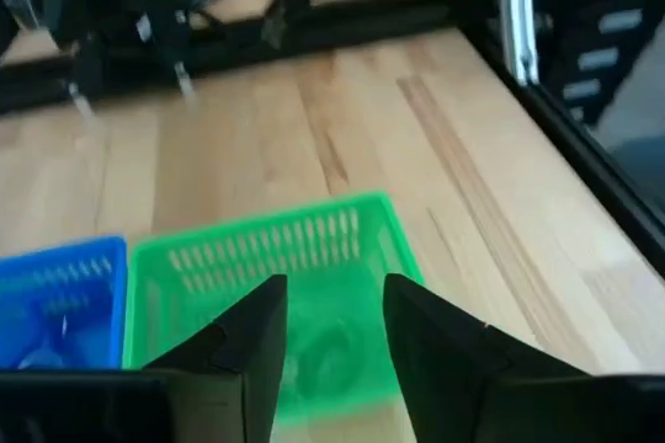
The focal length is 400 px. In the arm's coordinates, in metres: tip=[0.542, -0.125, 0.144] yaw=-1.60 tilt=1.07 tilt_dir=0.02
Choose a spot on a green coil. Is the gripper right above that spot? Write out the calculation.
Green coil: pixel (328, 357)
Where the gripper would land: (344, 394)
Gap right in the image: about -0.008 m
Gap up in the image: about 0.038 m
Image right, in the arm's axes = (cos(yaw), sin(yaw)) = (cos(-1.60), sin(-1.60)) = (-0.029, -1.000)
Image up, in the arm's axes = (-sin(yaw), cos(yaw)) = (1.000, -0.029)
Move = gap right * image right + gap up * image up = -0.008 * (-0.029, -1.000) + 0.038 * (1.000, -0.029) = (0.038, 0.007) m
Target = tip + move = (0.542, -0.125) + (0.038, 0.007) = (0.580, -0.118) m
Length of the move = sqrt(0.038^2 + 0.007^2) = 0.039 m
Lined up (within 0.02 m)? 0.039 >= 0.02, so no
